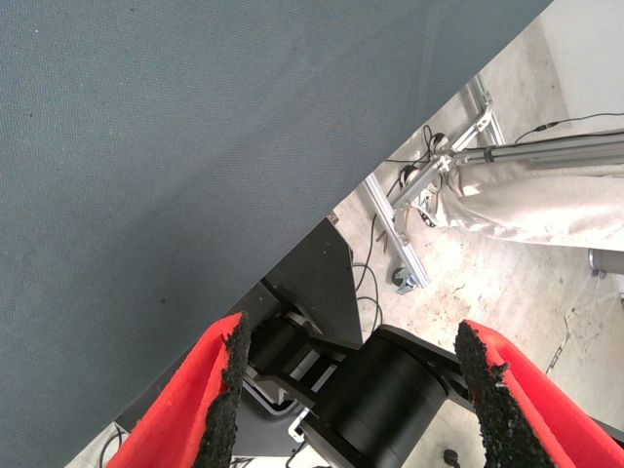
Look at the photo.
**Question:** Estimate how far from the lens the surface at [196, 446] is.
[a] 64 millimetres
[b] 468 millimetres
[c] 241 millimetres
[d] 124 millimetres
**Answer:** a

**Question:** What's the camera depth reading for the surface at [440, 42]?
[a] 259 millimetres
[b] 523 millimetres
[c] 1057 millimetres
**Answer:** a

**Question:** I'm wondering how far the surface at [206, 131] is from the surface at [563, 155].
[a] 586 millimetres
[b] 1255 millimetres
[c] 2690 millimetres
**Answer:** b

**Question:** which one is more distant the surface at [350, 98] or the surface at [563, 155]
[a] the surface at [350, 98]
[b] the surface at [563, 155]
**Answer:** b

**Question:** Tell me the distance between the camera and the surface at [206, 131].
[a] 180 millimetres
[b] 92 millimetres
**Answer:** a

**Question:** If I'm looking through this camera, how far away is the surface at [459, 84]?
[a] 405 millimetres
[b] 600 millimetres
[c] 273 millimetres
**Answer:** c

